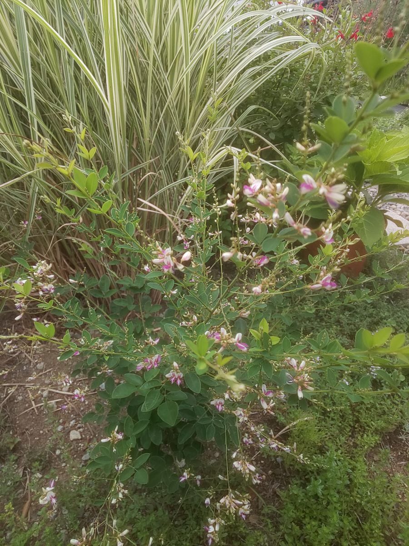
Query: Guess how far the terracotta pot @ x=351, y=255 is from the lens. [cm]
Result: Approximately 135.9 centimeters.
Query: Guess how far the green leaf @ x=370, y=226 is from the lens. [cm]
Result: Approximately 119.6 centimeters.
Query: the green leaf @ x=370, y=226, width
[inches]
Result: Approximately 3.5 inches.
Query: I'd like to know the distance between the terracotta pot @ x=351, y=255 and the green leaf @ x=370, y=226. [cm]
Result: Approximately 18.1 centimeters.
